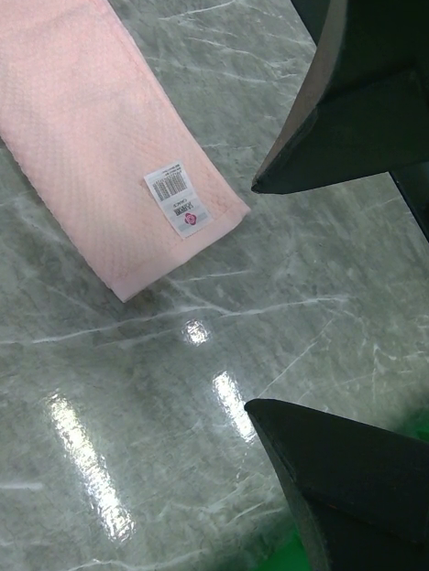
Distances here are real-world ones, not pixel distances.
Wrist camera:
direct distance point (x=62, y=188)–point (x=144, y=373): 0.13 m
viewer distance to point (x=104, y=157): 0.24 m
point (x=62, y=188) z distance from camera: 0.23 m
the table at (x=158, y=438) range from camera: 0.22 m
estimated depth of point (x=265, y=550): 0.23 m
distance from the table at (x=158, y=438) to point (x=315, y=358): 0.13 m
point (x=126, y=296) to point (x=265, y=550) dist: 0.18 m
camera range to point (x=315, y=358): 0.27 m
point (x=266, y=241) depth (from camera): 0.28 m
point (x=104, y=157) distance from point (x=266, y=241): 0.13 m
